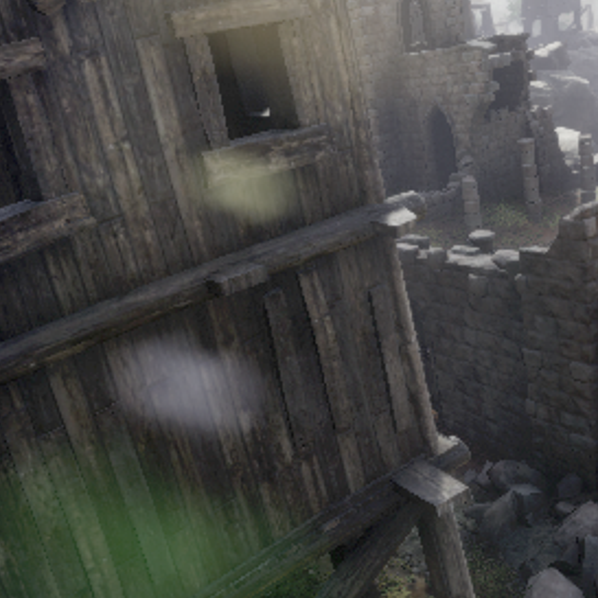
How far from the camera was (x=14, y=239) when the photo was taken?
485 cm

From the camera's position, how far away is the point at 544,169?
106 ft

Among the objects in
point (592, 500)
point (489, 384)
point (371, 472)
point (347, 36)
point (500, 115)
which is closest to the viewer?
point (347, 36)

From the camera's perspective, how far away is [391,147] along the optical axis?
34.3m

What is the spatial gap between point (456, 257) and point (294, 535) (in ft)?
30.4

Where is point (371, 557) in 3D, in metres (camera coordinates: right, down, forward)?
(0.70, 2.67, 7.54)

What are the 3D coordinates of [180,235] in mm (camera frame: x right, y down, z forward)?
(-996, -533, 5690)

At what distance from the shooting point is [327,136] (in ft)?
20.7

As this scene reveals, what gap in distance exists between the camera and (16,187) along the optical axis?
30.2ft

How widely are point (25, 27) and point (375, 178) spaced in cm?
344

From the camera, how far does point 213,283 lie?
222 inches

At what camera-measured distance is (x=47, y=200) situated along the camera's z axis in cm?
498

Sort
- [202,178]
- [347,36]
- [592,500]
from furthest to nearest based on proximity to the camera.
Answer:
[592,500]
[347,36]
[202,178]

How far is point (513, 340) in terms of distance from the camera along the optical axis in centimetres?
1406

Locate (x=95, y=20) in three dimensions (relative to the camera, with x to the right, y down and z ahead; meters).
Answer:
(-1.53, -2.08, 5.00)

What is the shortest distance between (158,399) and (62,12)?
10.2 ft

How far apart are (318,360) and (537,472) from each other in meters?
8.50

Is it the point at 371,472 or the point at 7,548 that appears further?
the point at 371,472

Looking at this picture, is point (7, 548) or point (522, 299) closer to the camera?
point (7, 548)

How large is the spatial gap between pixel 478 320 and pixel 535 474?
305 cm

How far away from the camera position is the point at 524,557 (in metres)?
12.4

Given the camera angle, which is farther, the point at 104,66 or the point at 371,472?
the point at 371,472

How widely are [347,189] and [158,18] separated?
2.36m
